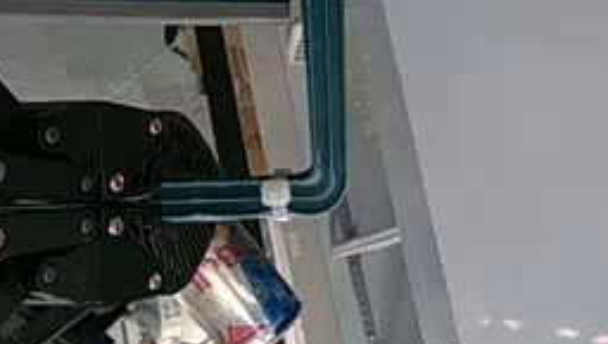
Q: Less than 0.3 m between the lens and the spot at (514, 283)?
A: yes
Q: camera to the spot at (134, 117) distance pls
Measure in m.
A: Somewhere near 0.149 m.
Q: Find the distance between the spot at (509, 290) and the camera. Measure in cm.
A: 23.6 cm or so.
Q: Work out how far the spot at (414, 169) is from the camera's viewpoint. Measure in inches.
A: Roughly 10.2 in from the viewpoint.
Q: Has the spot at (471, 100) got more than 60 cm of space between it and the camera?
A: no
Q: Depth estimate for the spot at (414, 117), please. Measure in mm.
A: The depth is 259 mm.
